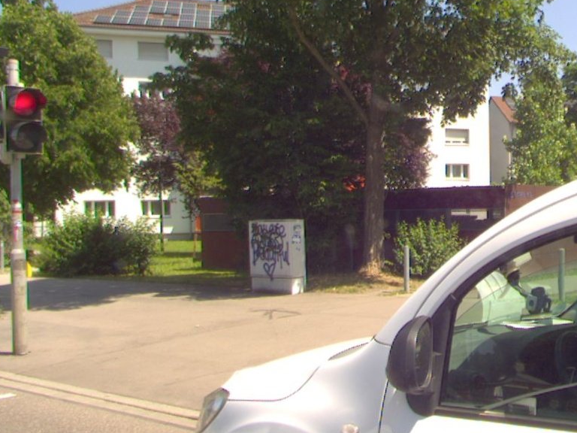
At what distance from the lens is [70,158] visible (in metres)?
31.2

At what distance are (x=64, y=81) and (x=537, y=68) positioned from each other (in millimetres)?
21955

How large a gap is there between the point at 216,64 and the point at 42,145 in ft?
27.3

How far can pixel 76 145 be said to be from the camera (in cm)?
3157

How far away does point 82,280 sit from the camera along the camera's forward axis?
19.6m

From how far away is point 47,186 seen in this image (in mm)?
32773

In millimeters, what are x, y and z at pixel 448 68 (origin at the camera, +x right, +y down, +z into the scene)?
(3479, -3091, 15685)

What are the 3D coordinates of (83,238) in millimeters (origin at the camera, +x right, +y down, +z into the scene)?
(-5234, 580, 21421)

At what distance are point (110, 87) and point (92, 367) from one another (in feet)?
85.5

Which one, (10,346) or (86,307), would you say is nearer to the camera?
(10,346)

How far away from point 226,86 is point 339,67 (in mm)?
2550

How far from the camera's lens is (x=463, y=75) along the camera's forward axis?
15.9m

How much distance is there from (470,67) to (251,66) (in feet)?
18.0

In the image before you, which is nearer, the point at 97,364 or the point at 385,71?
the point at 97,364

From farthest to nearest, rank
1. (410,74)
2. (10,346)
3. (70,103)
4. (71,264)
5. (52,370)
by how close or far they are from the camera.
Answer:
(70,103), (71,264), (410,74), (10,346), (52,370)

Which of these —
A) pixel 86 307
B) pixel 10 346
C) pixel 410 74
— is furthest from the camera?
pixel 410 74

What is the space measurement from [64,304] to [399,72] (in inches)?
302

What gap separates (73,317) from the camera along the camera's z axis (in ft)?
40.2

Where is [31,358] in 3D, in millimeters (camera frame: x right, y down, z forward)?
(-2806, 1557, 9238)

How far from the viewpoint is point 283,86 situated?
1618 cm

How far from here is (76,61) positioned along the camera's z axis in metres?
32.0

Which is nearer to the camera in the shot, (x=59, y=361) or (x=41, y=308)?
(x=59, y=361)

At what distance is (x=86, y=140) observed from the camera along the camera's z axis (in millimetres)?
31981
